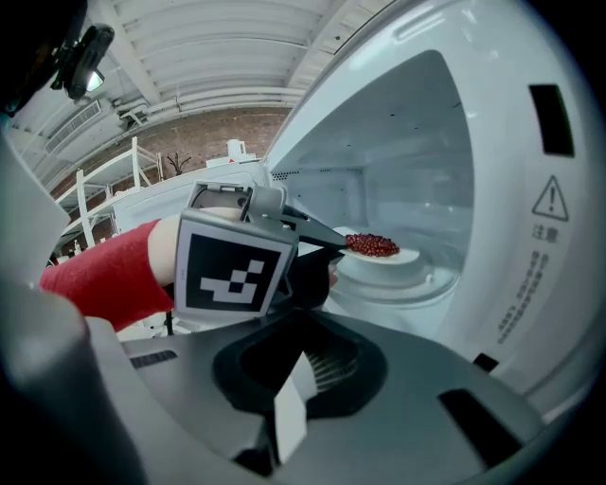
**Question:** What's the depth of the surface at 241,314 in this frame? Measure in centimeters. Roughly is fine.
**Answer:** 8 cm

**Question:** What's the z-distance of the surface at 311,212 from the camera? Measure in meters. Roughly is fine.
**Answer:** 0.32 m

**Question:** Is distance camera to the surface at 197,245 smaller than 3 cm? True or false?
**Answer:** false

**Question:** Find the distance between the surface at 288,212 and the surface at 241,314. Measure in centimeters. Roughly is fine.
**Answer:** 11 cm

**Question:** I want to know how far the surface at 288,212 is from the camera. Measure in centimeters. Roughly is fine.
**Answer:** 16 cm

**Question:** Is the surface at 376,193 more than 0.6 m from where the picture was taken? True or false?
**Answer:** false

